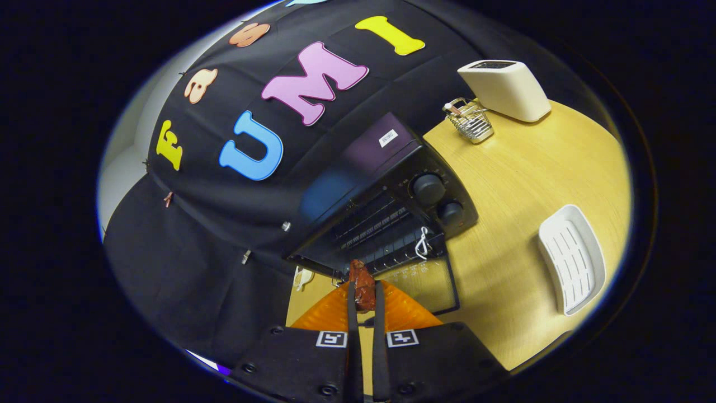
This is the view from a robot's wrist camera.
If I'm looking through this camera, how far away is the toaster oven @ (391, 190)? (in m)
Depth: 0.209 m.
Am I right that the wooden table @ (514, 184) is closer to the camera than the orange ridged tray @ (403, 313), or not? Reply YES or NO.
NO
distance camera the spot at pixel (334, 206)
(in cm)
About 25.2 cm.
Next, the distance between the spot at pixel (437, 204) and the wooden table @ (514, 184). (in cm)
That's roughly 17.5 cm.
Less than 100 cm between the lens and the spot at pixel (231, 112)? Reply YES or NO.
YES
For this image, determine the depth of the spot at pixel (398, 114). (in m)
It's about 0.597 m away.
